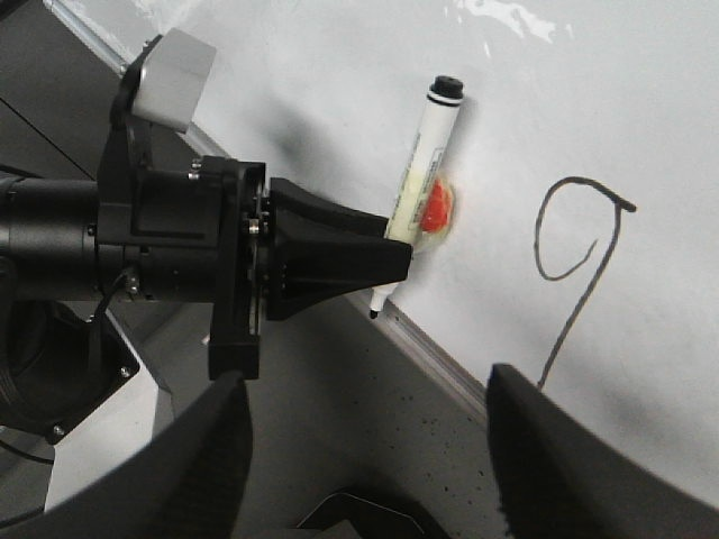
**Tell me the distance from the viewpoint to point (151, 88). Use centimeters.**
21.3 centimeters.

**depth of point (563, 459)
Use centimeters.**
7.7 centimeters.

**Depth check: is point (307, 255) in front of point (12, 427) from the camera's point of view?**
Yes.

